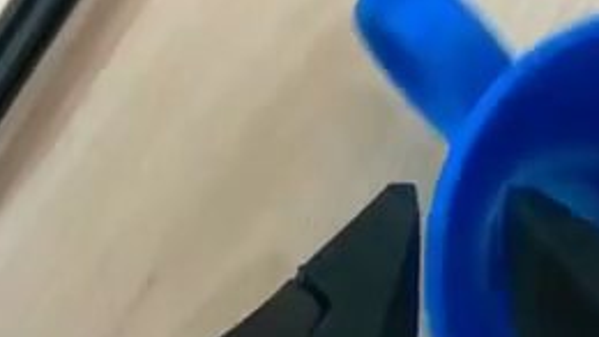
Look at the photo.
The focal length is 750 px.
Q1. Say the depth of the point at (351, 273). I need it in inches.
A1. 3.1 inches

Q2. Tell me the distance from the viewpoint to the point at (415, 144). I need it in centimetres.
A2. 21.0 centimetres

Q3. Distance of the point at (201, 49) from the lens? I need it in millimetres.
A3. 222 millimetres

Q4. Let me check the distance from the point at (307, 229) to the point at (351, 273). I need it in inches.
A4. 5.3 inches

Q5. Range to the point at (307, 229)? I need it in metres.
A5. 0.211 metres

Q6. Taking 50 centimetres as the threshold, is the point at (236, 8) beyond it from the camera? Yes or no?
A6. no

